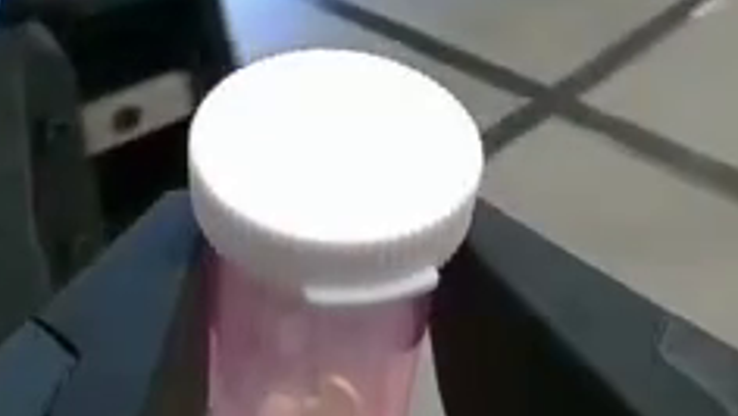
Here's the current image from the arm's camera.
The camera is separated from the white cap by 9.0 cm.
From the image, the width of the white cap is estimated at 2.5 cm.
